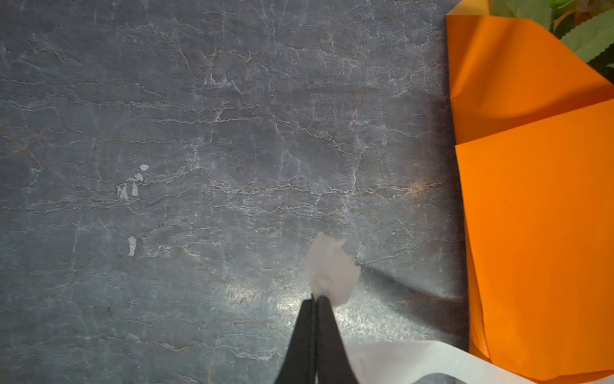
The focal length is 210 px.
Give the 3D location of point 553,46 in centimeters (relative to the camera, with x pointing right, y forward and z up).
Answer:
(15.7, 13.9, 8.6)

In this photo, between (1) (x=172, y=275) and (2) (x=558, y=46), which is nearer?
(2) (x=558, y=46)

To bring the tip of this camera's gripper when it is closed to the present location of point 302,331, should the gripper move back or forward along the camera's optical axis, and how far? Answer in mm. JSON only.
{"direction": "back", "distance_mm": 21}

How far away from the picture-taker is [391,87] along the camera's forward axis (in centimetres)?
20.2

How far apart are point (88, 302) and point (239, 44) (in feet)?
0.863

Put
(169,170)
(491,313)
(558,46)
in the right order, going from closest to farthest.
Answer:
(558,46), (491,313), (169,170)

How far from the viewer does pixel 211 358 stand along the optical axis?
20.6cm

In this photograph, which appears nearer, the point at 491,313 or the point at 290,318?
the point at 491,313

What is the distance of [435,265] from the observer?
210 mm

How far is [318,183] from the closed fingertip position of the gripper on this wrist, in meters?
0.123

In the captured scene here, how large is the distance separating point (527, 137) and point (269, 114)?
19.0cm

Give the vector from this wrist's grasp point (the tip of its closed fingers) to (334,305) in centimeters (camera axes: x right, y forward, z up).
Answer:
(2.2, 9.1, -4.2)

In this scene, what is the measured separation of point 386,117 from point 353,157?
4.6cm

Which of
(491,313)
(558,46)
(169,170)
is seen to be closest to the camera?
(558,46)

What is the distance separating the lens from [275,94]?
0.199m

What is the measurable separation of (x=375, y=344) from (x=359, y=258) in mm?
81

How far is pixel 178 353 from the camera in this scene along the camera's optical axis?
205 mm

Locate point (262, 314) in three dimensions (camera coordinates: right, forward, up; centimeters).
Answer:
(-4.6, 20.6, -11.2)

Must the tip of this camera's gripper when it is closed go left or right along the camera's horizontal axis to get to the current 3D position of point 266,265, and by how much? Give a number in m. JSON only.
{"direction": "left", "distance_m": 0.041}

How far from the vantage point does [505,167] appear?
0.481 feet

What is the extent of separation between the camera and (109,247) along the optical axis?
7.85 inches

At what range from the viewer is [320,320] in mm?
77

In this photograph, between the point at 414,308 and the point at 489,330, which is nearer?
the point at 489,330

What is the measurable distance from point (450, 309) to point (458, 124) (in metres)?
0.165

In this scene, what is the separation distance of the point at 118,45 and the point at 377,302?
325 mm

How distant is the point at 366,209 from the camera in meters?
0.206

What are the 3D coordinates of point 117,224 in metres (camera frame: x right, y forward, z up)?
(-0.178, 0.199, -0.031)
